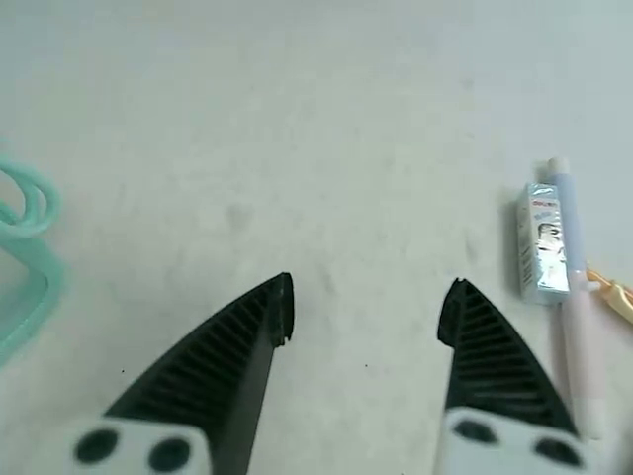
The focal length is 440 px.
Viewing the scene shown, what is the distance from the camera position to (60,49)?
1.092 ft

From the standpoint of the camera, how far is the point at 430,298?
0.22 m

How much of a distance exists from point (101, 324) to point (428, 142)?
0.21m

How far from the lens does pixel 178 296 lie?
8.63 inches

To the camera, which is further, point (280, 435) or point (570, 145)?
point (570, 145)

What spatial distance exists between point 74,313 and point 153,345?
0.05m

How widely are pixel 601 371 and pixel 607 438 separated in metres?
0.03

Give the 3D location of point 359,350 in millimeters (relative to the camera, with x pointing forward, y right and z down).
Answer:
(205, 15, 52)

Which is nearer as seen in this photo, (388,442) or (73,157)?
(388,442)

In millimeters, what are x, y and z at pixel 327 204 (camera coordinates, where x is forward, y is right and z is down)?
(250, 1, -19)

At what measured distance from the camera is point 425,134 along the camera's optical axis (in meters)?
0.28

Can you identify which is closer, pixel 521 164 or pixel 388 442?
pixel 388 442

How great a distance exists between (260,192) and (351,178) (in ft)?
0.17

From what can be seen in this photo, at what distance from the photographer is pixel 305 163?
0.877ft

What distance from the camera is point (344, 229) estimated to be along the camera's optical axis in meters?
0.24

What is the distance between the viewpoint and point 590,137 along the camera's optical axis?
277 mm

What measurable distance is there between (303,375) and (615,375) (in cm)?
13.7

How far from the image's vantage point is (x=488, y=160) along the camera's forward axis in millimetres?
267

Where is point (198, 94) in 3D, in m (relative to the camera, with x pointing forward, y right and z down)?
(0.303, -0.087, -0.097)

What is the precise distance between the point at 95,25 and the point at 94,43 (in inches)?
0.95

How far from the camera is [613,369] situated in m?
0.20
